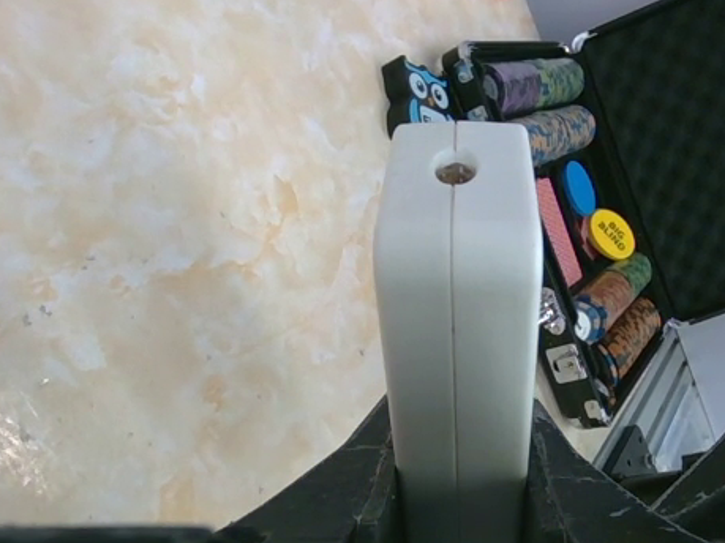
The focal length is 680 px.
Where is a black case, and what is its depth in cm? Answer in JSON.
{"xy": [717, 158], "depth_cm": 65.5}
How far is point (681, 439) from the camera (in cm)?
73.3
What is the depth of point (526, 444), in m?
0.095
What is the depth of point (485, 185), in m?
0.085
